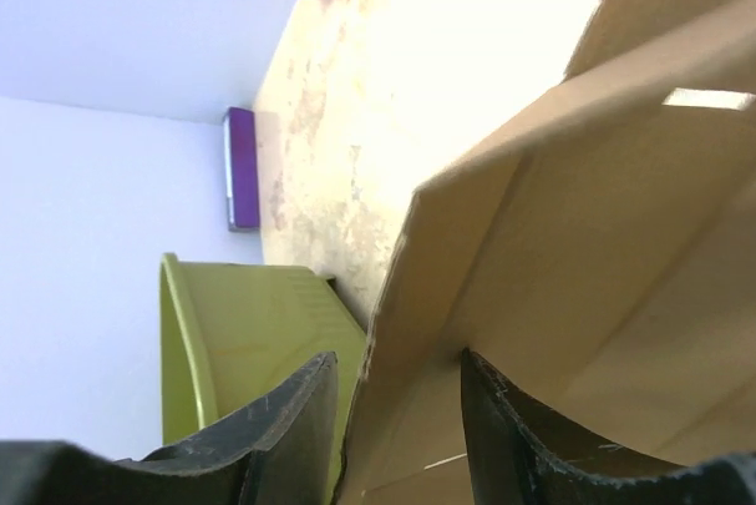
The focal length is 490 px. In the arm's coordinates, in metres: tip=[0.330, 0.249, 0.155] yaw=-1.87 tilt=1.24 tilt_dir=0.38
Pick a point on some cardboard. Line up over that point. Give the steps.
Cardboard: at (506, 269)
Spot straight below the gripper: (675, 335)
Gap right in the image: about 0.029 m (measured in the arm's xy plane; from this camera angle, the point appears left of the landing spot)
Gap up in the image: about 0.027 m
Image right, in the arm's axes = (cos(yaw), sin(yaw)) = (cos(-1.87), sin(-1.87)) = (-0.295, -0.956)
Image up, in the arm's axes = (-sin(yaw), cos(yaw)) = (0.956, -0.295)
Move = gap right * image right + gap up * image up = 0.029 * (-0.295, -0.956) + 0.027 * (0.956, -0.295) = (0.017, -0.036) m
Target = tip + move = (0.330, 0.249) + (0.017, -0.036) = (0.347, 0.213) m
Distance to move = sqrt(0.017^2 + (-0.036)^2) = 0.040 m
Lined up before moving (within 0.02 m)? 0.040 >= 0.02, so no
